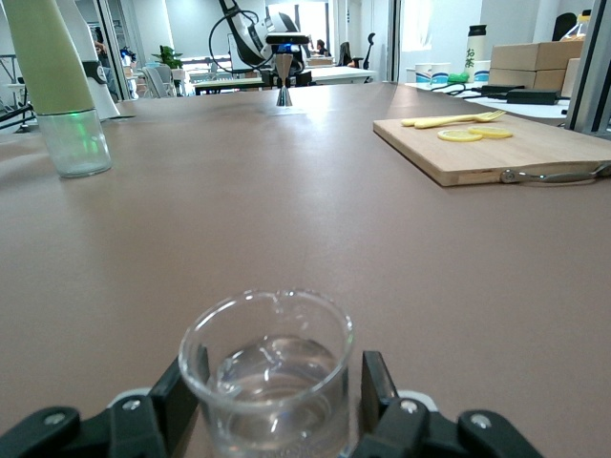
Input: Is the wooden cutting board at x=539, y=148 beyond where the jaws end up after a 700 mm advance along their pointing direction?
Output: no
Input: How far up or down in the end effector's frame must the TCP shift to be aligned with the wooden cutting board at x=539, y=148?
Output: up: 124 mm
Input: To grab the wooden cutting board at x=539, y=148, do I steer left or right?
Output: right
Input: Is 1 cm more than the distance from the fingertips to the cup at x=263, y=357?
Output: no
